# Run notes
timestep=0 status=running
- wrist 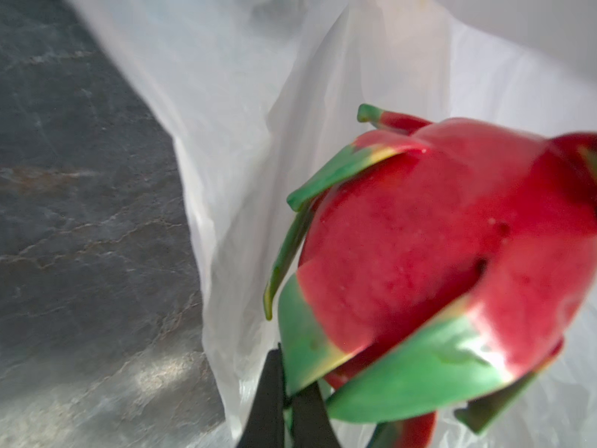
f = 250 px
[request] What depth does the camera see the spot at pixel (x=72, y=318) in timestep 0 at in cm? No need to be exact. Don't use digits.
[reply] eleven centimetres
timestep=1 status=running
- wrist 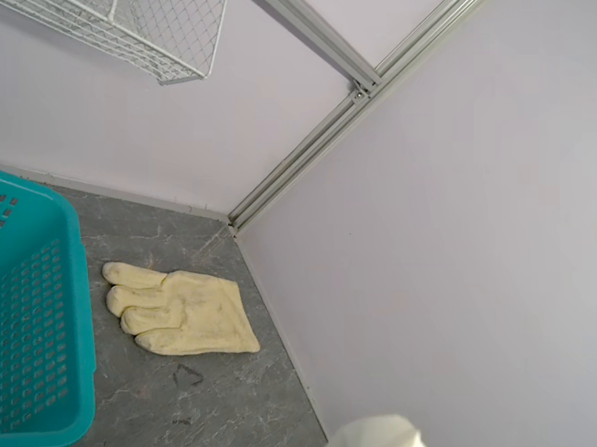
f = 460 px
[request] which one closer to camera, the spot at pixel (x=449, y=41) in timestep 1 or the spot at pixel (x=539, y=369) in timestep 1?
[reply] the spot at pixel (x=539, y=369) in timestep 1
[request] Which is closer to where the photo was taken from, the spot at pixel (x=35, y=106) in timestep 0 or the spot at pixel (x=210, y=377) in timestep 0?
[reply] the spot at pixel (x=35, y=106) in timestep 0
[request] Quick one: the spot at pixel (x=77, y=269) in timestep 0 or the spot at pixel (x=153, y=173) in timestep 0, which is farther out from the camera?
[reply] the spot at pixel (x=153, y=173) in timestep 0
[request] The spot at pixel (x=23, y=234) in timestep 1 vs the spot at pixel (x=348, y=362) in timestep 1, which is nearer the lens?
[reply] the spot at pixel (x=23, y=234) in timestep 1
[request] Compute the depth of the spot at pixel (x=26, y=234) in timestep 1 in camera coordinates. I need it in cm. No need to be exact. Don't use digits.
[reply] fifty-two centimetres
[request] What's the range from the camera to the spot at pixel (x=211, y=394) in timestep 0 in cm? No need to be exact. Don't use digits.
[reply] sixteen centimetres
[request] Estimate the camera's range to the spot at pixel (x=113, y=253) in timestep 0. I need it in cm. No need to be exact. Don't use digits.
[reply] twelve centimetres
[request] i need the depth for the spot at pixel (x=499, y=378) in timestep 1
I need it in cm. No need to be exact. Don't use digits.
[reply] seventy centimetres
